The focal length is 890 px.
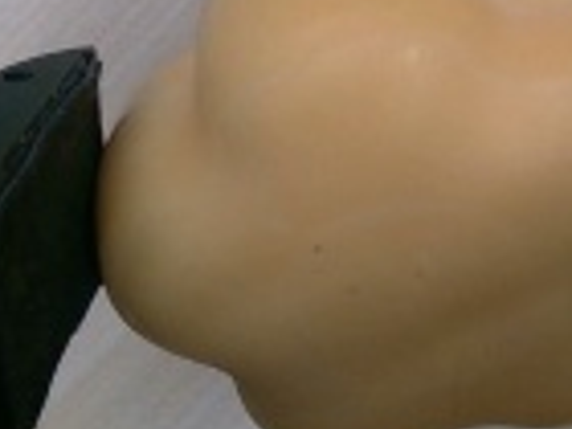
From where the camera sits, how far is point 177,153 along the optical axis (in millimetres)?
83

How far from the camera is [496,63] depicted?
0.252ft

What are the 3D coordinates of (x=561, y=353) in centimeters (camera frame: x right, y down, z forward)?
(2.7, 1.3, 8.7)

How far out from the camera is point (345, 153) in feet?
0.246

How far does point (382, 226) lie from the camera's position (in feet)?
0.253

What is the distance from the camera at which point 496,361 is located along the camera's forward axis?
86 millimetres

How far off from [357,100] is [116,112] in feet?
0.308

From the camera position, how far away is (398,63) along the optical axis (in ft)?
0.239

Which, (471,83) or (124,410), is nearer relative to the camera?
(471,83)

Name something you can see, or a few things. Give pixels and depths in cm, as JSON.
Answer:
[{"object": "flower-shaped orange soap bar", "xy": [410, 177], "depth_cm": 7.6}]

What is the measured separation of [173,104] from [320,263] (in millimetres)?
22

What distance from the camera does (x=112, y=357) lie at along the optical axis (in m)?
0.171

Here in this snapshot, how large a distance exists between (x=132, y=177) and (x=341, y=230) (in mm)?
22

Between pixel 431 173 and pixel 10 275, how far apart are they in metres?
0.036

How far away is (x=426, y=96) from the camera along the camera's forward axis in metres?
0.074

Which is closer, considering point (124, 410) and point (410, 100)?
point (410, 100)

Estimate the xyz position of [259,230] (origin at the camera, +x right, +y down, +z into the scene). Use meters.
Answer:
(-0.002, 0.001, 0.079)
